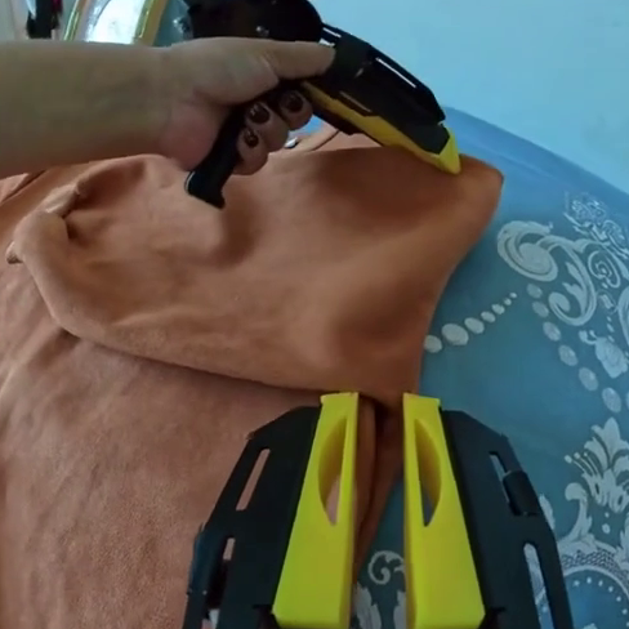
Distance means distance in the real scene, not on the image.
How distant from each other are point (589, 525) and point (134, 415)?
13.36 inches

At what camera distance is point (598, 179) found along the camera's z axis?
21.99 inches

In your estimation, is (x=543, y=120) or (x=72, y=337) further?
(x=543, y=120)

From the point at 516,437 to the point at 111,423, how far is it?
297 mm

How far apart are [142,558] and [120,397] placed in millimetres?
118

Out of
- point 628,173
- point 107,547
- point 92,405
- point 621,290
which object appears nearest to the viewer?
point 107,547

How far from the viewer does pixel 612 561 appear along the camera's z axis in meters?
0.151

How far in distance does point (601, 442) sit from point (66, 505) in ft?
1.344

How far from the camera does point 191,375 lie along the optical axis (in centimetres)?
26.0

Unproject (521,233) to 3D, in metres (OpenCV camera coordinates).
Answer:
(0.243, -0.110, 0.396)

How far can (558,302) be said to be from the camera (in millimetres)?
322

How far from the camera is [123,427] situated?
23.5cm

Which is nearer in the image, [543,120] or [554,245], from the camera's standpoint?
[554,245]

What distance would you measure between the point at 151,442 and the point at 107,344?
0.097 metres

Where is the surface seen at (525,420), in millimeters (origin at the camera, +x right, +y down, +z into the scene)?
(159, 75, 234)

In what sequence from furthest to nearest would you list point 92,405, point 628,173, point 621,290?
point 628,173
point 621,290
point 92,405

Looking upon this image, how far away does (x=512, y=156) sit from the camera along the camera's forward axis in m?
0.547

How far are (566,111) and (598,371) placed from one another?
581 millimetres

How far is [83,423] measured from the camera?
0.237 m

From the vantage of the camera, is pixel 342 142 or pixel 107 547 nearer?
pixel 107 547

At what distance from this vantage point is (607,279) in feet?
1.171

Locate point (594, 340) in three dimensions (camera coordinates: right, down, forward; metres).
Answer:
(0.273, 0.011, 0.288)

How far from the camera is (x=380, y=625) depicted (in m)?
0.148
